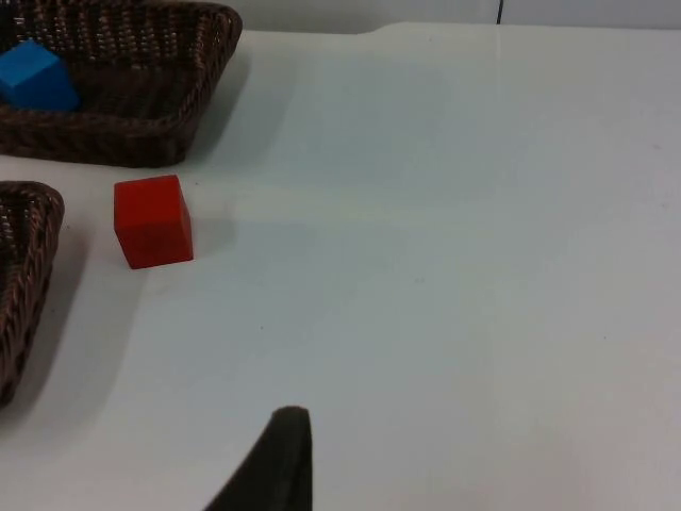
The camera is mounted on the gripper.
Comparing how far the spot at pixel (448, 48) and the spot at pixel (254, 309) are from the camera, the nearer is the spot at pixel (254, 309).
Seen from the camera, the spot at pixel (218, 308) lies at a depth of 18.8 in.
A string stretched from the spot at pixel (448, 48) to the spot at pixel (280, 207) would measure 11.4 in.
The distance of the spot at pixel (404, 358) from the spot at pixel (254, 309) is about 4.6 in.
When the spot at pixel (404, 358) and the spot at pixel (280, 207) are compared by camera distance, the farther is the spot at pixel (280, 207).
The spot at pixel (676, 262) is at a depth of 19.4 in.
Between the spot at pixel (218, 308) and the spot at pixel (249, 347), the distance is 1.7 in.
